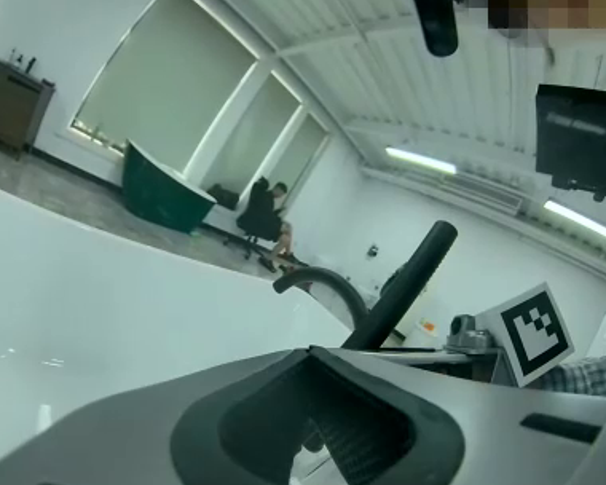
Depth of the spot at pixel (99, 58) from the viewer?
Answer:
Estimated at 182 cm.
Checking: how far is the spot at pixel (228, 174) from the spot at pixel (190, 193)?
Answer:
Close to 109 cm.
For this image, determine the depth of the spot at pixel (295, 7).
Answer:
Somewhere near 208 cm.
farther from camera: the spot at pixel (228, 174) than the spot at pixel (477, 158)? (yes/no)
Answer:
yes
